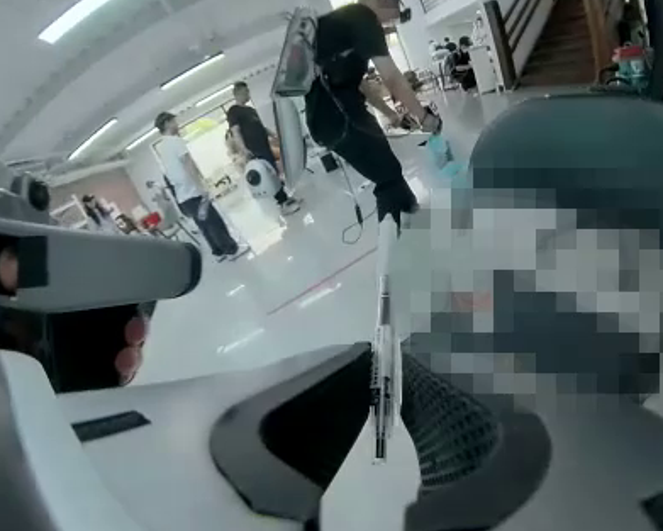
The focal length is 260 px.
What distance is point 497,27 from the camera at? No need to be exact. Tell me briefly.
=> Estimated at 2067 mm.
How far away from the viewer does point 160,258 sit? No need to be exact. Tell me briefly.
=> Its depth is about 117 mm.
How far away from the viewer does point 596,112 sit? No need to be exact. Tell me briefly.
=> The camera is 193 mm from point 596,112.
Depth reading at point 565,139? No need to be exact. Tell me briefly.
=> Estimated at 249 mm.
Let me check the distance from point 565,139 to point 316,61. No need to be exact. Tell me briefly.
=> They're about 1100 mm apart.
